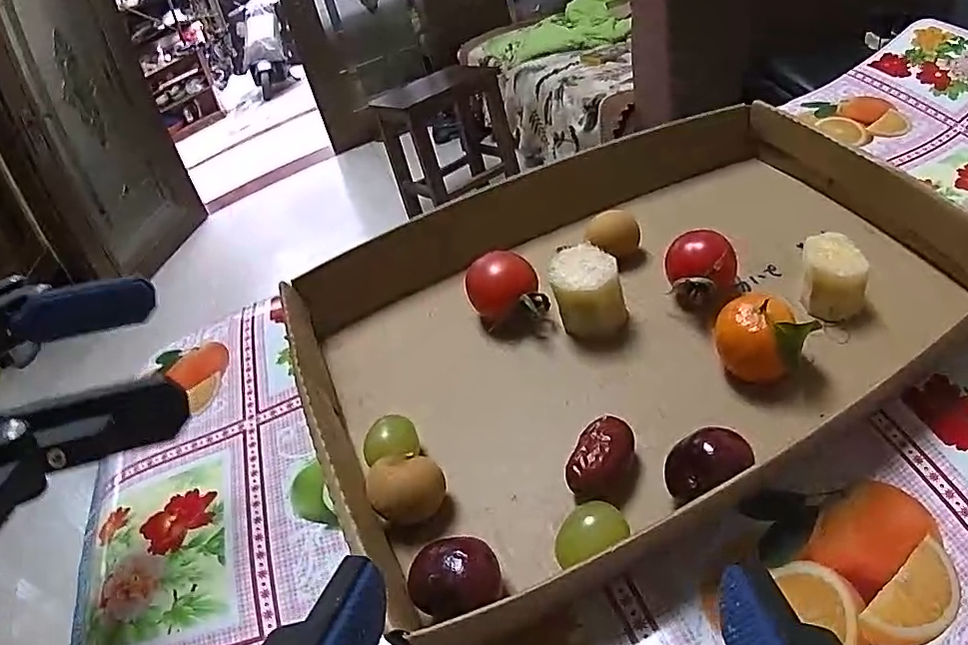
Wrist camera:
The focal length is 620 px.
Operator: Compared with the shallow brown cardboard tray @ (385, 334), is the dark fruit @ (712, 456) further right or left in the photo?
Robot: right
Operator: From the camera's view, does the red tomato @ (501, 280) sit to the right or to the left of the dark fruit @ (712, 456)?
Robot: left
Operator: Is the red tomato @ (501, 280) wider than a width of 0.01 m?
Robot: yes
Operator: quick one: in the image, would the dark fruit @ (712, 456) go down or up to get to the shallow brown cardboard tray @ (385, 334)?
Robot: up
